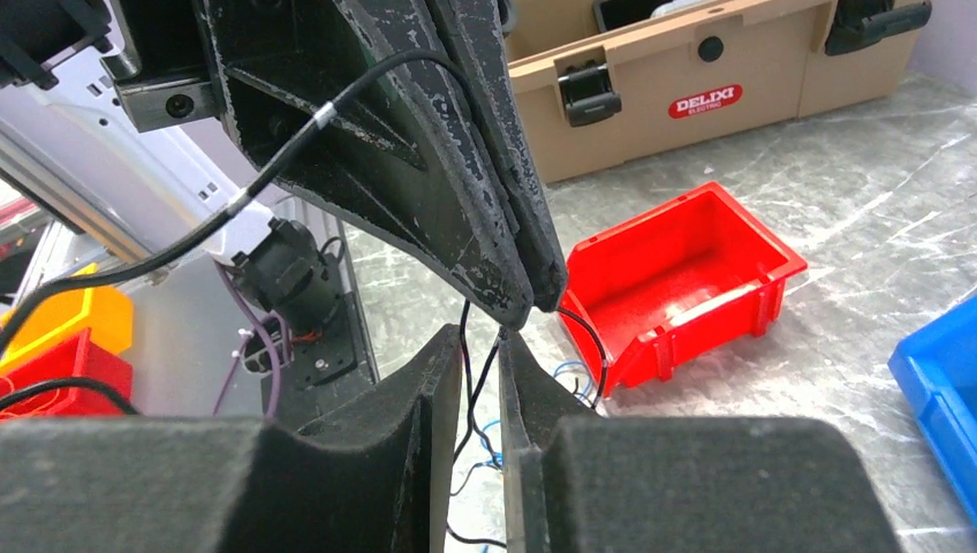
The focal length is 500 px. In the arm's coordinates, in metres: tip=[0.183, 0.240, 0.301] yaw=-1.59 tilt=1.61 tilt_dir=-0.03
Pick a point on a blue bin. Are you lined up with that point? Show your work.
Blue bin: at (934, 357)
Where the gripper would land if lowered vertically: (478, 337)
Offset right in the image ≈ 0.238 m
Offset up in the image ≈ 0.094 m, ignoring height (the point only appears below the landing spot because of the viewpoint)
Image right, in the arm's axes = (cos(yaw), sin(yaw)) = (cos(-1.59), sin(-1.59)) = (-0.019, -1.000)
Image up, in the arm's axes = (-sin(yaw), cos(yaw)) = (1.000, -0.019)
Move = offset right * image right + offset up * image up = 0.238 * (-0.019, -1.000) + 0.094 * (1.000, -0.019) = (0.089, -0.240) m
Target = tip + move = (0.183, 0.240) + (0.089, -0.240) = (0.272, 0.000) m
Length of the move = sqrt(0.089^2 + (-0.240)^2) = 0.256 m
Lined up (within 0.02 m)? 0.256 >= 0.02, so no
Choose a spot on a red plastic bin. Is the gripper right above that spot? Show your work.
Red plastic bin: at (680, 273)
Where the gripper would land if lowered vertically: (478, 337)
Offset right in the image ≈ 0.108 m
Offset up in the image ≈ 0.246 m
Image right, in the arm's axes = (cos(yaw), sin(yaw)) = (cos(-1.59), sin(-1.59)) = (-0.019, -1.000)
Image up, in the arm's axes = (-sin(yaw), cos(yaw)) = (1.000, -0.019)
Move = offset right * image right + offset up * image up = 0.108 * (-0.019, -1.000) + 0.246 * (1.000, -0.019) = (0.244, -0.113) m
Target = tip + move = (0.183, 0.240) + (0.244, -0.113) = (0.427, 0.127) m
Length of the move = sqrt(0.244^2 + (-0.113)^2) = 0.269 m
Lined up (within 0.02 m)? 0.269 >= 0.02, so no
